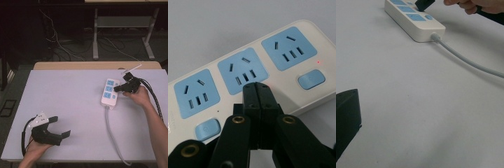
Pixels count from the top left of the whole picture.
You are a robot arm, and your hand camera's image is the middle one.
**Question:** What depth would a depth sensor at the camera report for the strip seen at [332, 84]? Tell me briefly.
**Answer:** 4.5in, roughly.

**Question:** Give the depth of point [312, 125] relative to the camera. Tell me briefly.
**Answer:** It's roughly 5.1in from the lens.

**Question:** Find the distance between point [185, 83] and the camera. Tell me briefly.
**Answer:** That's 4.9in.

